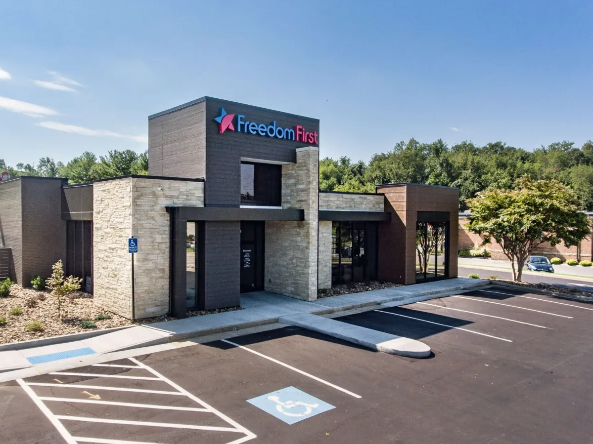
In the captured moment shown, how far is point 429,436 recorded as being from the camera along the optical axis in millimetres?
7389

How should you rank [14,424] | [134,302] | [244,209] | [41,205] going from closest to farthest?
[14,424] → [134,302] → [244,209] → [41,205]

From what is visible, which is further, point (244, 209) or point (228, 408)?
point (244, 209)

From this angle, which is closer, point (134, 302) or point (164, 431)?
point (164, 431)

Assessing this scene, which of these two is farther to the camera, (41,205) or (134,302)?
(41,205)

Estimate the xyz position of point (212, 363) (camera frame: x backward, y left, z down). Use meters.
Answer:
(-10.25, 2.02, 3.41)

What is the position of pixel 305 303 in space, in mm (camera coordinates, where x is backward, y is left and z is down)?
(-16791, -332, 3164)

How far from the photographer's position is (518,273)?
25.1m

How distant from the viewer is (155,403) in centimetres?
796

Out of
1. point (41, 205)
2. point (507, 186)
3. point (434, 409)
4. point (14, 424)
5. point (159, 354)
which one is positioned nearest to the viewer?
point (14, 424)

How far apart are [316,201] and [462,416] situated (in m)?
10.6

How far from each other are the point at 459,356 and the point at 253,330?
575cm

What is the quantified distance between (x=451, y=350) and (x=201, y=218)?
8491 millimetres

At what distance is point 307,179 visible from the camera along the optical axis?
17268 mm

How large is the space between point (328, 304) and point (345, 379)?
7.14 m

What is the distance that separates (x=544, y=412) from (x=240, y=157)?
11663 millimetres

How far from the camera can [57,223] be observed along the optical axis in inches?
734

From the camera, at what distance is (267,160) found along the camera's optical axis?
668 inches

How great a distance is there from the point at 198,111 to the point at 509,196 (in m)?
17.0

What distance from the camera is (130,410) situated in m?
7.64

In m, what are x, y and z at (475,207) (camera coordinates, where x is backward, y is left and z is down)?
(-24.38, -9.57, -0.78)

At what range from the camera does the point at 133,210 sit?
1316 cm

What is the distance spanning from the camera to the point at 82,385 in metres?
8.60
